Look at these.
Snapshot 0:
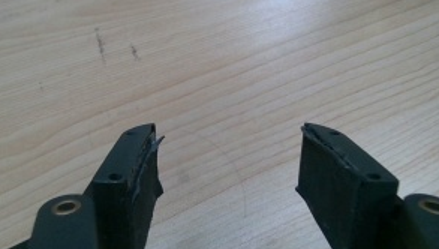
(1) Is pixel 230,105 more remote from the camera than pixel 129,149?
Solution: yes
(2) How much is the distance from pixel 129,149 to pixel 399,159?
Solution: 134 millimetres
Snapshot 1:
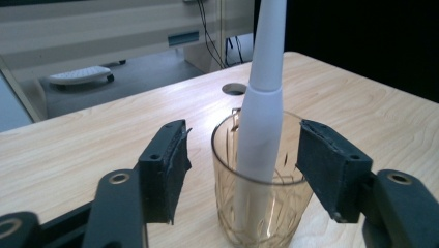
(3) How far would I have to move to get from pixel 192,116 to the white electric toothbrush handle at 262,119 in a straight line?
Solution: 244 millimetres
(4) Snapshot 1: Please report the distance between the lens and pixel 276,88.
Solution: 104 millimetres
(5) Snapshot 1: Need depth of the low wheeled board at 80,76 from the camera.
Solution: 1526 millimetres
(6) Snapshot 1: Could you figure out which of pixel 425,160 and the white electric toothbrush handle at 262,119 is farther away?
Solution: pixel 425,160
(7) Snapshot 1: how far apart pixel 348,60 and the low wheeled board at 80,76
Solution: 1642 millimetres
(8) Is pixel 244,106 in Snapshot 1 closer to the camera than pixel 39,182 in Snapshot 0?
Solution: yes
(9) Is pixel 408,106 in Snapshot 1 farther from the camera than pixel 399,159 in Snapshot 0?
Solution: yes
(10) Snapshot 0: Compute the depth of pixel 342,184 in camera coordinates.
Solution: 80 millimetres
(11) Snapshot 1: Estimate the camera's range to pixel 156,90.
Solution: 409 millimetres
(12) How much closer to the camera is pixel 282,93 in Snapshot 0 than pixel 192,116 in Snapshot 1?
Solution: 158 millimetres
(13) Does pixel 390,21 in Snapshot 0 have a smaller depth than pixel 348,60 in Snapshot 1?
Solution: yes
